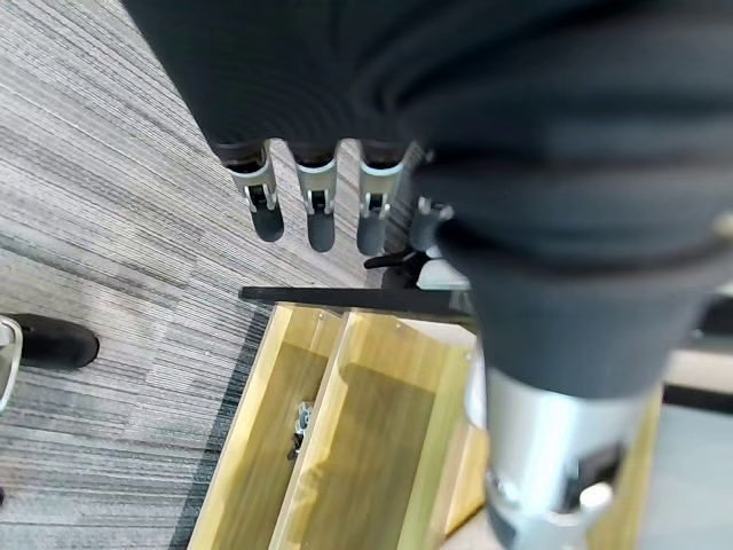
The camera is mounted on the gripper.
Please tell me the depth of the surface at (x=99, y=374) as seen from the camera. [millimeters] 512 mm
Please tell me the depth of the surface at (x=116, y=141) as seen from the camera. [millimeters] 514 mm
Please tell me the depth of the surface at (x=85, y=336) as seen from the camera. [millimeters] 484 mm
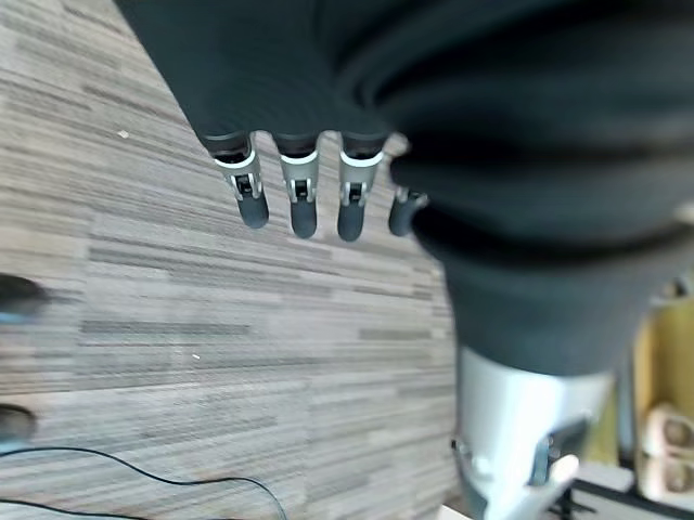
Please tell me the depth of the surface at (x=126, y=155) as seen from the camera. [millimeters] 566 mm
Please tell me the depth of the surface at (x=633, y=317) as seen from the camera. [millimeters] 64 mm
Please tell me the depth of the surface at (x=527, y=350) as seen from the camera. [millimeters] 67 mm
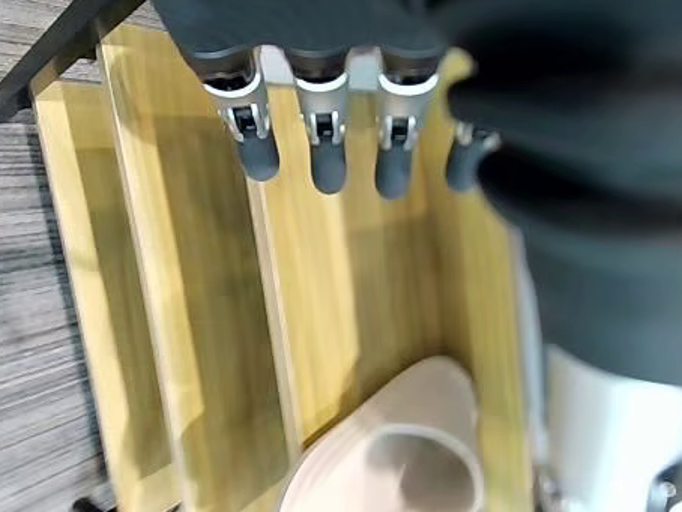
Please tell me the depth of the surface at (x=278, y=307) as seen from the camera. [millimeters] 335 mm
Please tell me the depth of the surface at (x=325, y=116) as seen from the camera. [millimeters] 161 mm
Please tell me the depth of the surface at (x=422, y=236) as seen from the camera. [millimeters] 467 mm
